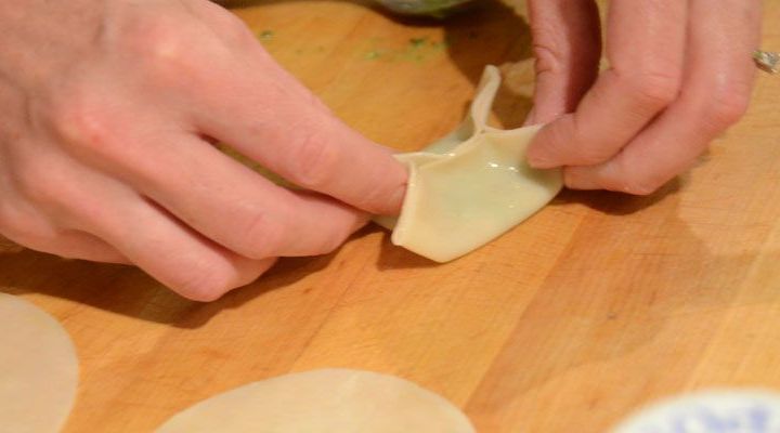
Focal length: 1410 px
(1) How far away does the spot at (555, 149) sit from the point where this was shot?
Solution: about 42.4 centimeters
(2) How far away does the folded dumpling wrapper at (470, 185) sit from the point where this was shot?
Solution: about 44.1 centimeters
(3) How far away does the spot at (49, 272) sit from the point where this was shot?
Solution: about 45.2 centimeters
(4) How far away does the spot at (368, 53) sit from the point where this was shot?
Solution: about 52.7 centimeters
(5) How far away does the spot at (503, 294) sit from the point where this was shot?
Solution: about 41.1 centimeters
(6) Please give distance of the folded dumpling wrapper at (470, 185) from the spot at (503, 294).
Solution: about 4.5 centimeters
